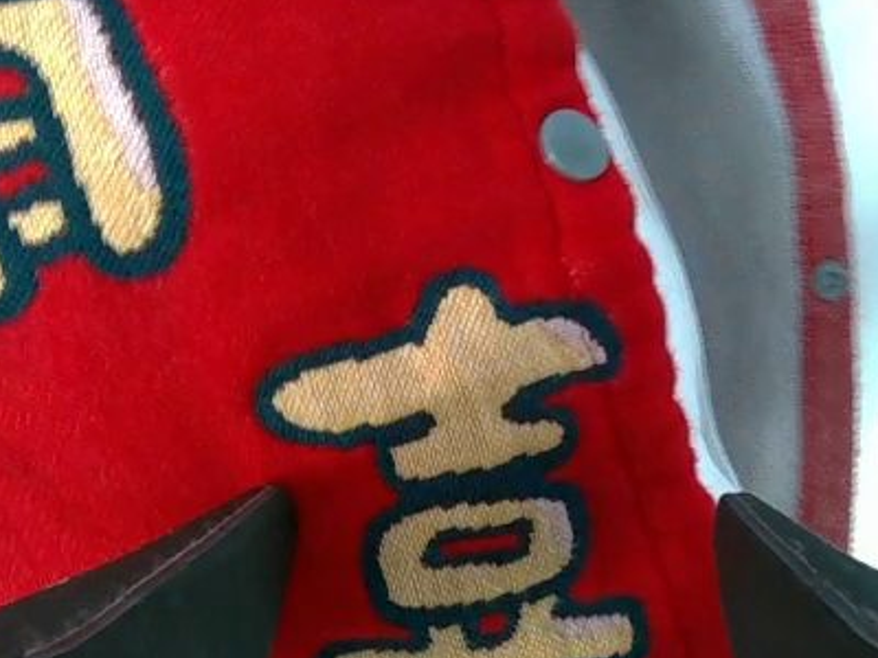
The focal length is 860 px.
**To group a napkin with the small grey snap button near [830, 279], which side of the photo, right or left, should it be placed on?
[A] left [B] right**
[B] right

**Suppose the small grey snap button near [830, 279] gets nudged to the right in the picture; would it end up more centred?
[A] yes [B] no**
[B] no

